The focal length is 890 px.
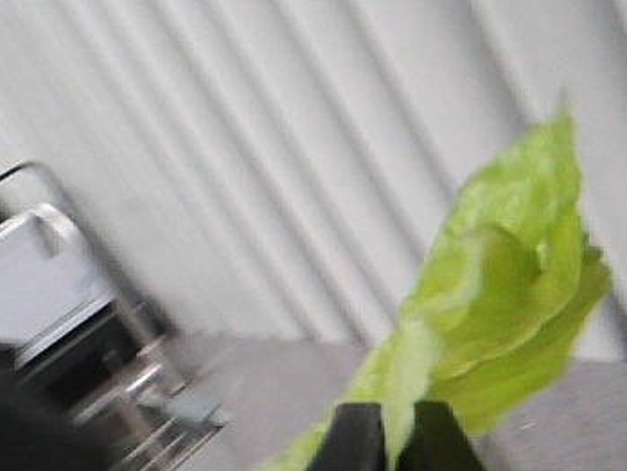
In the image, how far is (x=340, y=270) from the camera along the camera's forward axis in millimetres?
1187

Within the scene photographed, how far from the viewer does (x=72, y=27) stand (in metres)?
1.280

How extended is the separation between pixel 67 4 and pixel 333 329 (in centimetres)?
57.8

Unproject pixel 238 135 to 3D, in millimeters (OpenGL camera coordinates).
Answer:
(-95, 126, -1145)

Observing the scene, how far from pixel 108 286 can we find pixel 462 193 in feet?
5.265

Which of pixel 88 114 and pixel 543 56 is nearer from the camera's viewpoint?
pixel 543 56

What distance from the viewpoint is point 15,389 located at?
9.99 inches

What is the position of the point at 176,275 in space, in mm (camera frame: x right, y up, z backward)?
(-236, -71, -1576)

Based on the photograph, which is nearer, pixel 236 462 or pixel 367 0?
pixel 367 0

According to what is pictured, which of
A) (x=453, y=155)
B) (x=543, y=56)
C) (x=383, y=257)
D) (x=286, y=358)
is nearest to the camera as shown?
(x=543, y=56)

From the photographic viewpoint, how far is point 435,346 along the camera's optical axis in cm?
12.4

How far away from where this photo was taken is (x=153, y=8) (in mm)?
1092

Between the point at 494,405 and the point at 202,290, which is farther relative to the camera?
the point at 202,290

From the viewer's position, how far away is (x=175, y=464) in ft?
4.115

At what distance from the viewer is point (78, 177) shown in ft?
5.297

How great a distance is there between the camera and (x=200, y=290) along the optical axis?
154.2 centimetres

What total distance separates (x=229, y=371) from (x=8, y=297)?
1.578 ft

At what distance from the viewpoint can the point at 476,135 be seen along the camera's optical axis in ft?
2.676

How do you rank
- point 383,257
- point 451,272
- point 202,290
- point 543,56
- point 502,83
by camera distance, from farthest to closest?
point 202,290
point 383,257
point 502,83
point 543,56
point 451,272

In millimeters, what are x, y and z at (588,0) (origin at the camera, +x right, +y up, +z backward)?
(203, 174, -650)

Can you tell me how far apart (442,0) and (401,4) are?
0.134ft

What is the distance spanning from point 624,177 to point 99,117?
908 millimetres

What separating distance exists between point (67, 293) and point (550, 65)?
1217 millimetres
